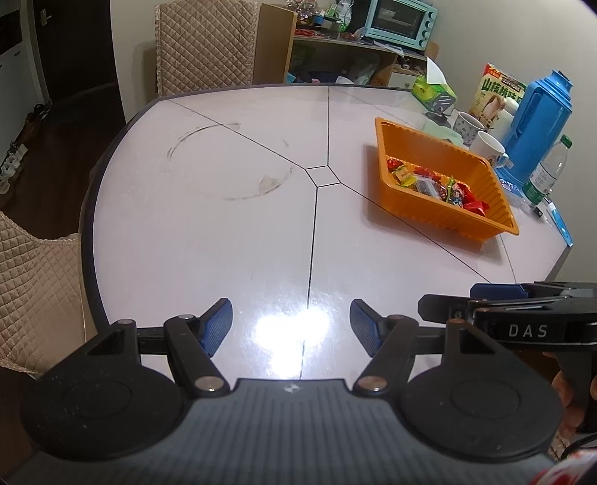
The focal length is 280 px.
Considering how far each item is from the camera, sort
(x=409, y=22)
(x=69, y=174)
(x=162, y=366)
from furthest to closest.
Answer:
(x=69, y=174), (x=409, y=22), (x=162, y=366)

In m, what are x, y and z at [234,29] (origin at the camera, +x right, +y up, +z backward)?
(-0.243, 0.874, -0.921)

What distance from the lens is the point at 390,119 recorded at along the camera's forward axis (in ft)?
2.080

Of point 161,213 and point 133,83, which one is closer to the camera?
point 161,213

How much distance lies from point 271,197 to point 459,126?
0.595 metres

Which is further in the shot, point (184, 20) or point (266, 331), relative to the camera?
point (184, 20)

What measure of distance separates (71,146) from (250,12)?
1.563 metres

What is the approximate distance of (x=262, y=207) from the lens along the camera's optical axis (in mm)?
385

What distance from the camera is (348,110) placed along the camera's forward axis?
0.617m

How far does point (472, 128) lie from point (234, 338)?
0.748 metres

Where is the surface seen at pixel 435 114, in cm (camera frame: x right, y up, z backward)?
(44.5, 37.5, -71.8)

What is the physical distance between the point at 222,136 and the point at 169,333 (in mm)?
458

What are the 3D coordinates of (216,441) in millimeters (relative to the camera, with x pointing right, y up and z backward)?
(-14, -39, -41)

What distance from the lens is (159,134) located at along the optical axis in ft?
1.519

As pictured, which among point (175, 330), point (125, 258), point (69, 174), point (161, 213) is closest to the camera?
point (175, 330)

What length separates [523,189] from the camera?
49.7cm

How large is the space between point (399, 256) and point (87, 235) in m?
0.438

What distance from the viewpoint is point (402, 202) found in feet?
1.270

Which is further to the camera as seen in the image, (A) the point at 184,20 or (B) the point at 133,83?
(B) the point at 133,83

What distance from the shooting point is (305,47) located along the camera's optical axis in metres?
1.298

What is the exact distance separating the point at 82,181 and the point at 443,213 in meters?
1.748

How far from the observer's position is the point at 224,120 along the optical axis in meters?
0.511

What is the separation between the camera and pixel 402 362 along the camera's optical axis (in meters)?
0.067
